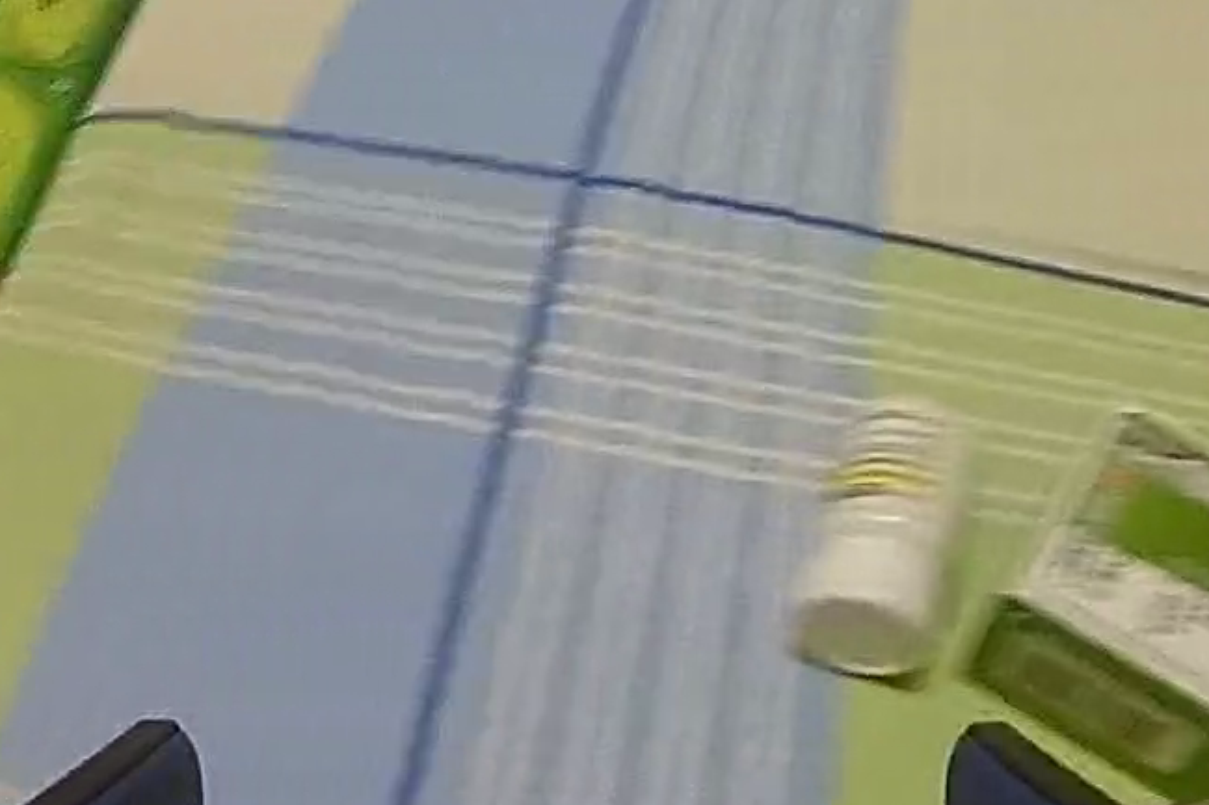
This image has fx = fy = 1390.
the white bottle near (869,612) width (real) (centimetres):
2.4
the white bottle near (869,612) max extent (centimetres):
5.1
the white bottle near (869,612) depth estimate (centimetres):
23.2
